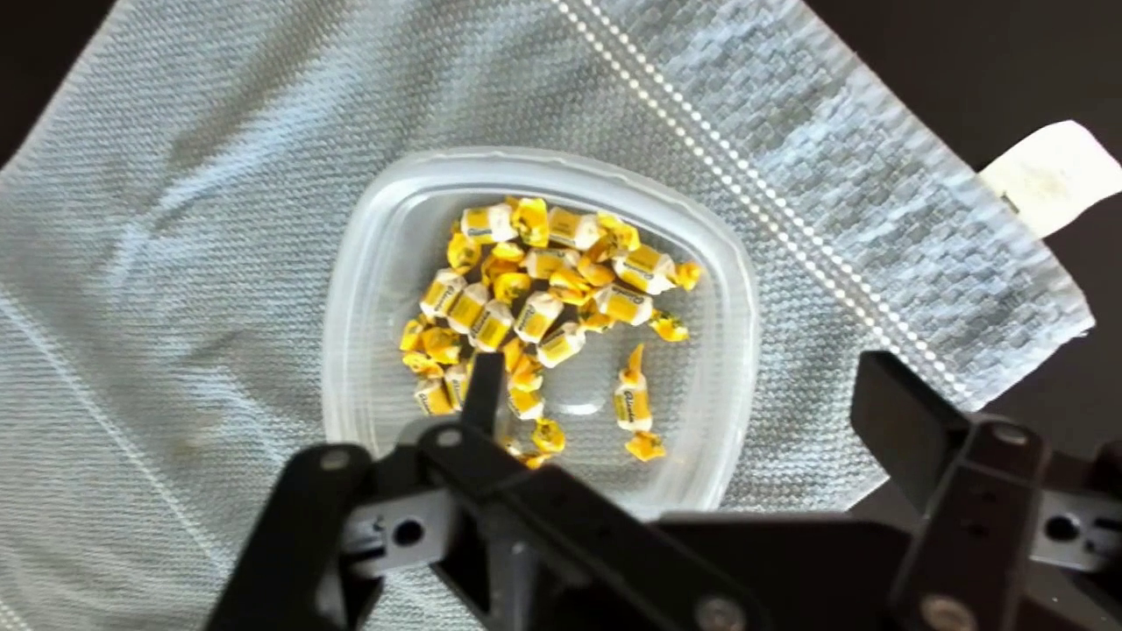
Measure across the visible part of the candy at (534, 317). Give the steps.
True span ~ 2.4 cm
Edges: (520, 337), (551, 295)
Apparent span = sqrt((551 - 520)**2 + (337 - 295)**2) = 52 px
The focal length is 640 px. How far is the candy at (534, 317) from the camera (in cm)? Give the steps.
Depth = focal length * true span / apparent span = 640 * 2.4 / 52 = 29.5 cm
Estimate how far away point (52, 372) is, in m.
0.382
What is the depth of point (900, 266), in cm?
25.9
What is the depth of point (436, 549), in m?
0.117
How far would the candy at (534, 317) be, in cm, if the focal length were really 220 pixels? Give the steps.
Depth = focal length * true span / apparent span = 220 * 2.4 / 52 = 10.2 cm
